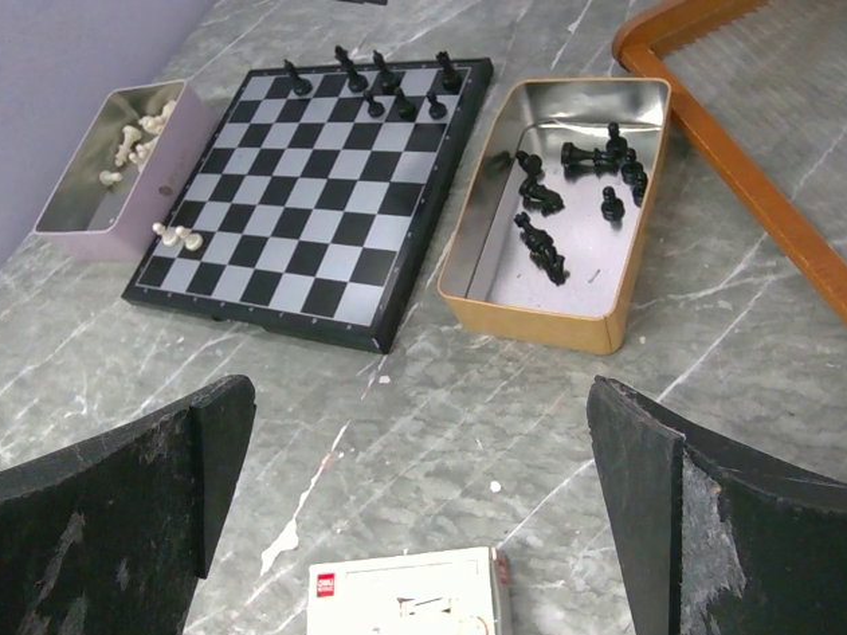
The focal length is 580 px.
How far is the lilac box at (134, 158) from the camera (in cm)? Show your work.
True size ≈ 21.2 cm
Opposite edges: (79, 257), (179, 81)
Size in the image = √((179 - 79)² + (257 - 81)²) = 202 px
Distance from the camera = focal length · true size / size in the image = 580 · 21.2 / 202 = 60.9 cm
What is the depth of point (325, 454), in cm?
40.9
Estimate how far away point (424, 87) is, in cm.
52.2
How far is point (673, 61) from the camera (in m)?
0.464
